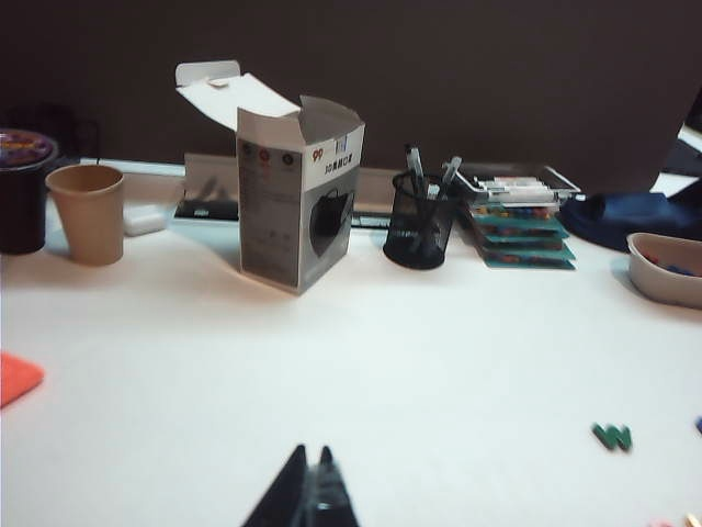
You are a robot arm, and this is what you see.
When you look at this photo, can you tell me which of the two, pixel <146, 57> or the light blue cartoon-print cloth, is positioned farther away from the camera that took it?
No light blue cartoon-print cloth in view.

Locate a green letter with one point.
<612, 437>

